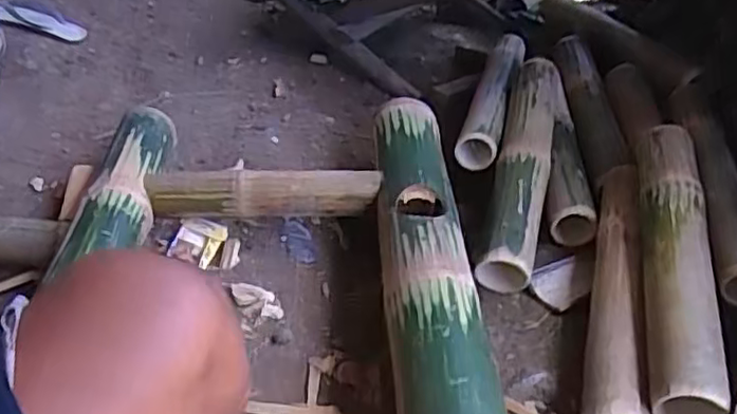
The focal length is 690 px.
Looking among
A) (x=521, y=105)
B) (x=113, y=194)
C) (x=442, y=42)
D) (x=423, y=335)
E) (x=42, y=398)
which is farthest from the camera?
(x=442, y=42)

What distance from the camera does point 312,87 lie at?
1561mm

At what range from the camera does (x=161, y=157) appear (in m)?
1.110

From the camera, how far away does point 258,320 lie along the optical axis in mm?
910

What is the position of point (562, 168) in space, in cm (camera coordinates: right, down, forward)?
(30.5, -6.2, 113.5)

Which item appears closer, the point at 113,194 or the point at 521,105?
the point at 113,194

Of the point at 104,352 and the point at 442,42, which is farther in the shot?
the point at 442,42

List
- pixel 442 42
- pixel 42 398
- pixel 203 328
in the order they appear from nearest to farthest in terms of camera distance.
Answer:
pixel 42 398 < pixel 203 328 < pixel 442 42

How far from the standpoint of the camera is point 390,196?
101.0 cm

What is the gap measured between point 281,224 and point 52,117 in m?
0.599

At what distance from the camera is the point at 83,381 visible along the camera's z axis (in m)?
0.296

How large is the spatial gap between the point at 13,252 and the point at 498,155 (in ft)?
2.489

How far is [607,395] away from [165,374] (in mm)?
589

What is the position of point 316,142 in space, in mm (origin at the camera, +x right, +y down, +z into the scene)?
(-98, -121, 1281)

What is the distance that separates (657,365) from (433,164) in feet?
1.397

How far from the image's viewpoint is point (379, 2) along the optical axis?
1566mm

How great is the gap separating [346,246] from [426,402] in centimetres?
37.6

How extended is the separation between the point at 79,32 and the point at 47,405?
4.858 feet

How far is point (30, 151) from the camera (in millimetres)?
1190

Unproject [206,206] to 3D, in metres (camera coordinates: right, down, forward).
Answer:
(-0.241, -0.001, 1.008)

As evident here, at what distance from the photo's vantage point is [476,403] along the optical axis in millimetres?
671

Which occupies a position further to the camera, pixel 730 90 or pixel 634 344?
pixel 730 90

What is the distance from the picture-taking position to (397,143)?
1.073 meters
